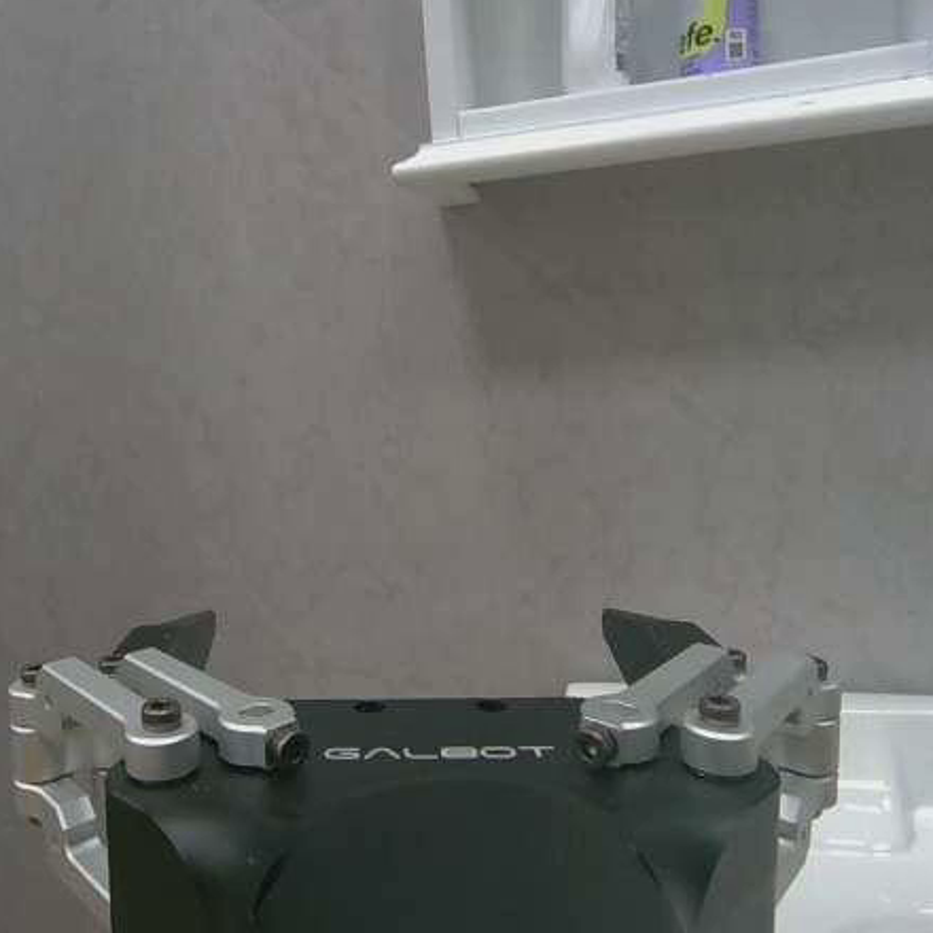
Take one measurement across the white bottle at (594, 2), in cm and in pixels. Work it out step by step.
Physical span ≈ 3.4 cm
Opposite edges: (563, 4), (620, 1)
Span in the image = √((620 − 563)² + (4 − 1)²) = 57 px
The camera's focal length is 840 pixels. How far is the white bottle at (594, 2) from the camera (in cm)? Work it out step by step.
Depth = focal length × physical span ÷ span in the image = 840 × 3.4 ÷ 57 = 50.1 cm
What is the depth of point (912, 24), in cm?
47.9
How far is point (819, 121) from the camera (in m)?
0.436
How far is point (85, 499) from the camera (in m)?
0.750
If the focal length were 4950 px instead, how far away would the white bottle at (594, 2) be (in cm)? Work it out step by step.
Depth = focal length × physical span ÷ span in the image = 4950 × 3.4 ÷ 57 = 295.3 cm
